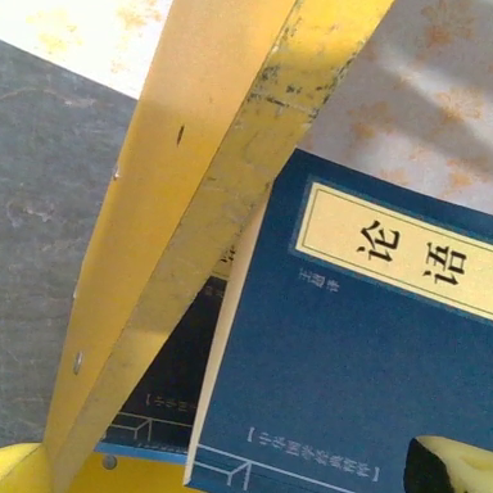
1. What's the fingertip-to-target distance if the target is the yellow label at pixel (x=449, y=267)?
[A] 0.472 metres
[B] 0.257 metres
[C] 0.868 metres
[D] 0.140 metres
[D]
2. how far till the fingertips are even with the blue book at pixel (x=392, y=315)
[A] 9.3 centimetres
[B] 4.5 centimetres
[A]
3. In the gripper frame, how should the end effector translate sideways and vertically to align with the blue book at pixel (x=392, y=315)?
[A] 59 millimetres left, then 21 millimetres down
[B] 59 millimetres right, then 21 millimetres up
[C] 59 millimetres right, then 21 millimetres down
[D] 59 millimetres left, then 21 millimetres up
[C]
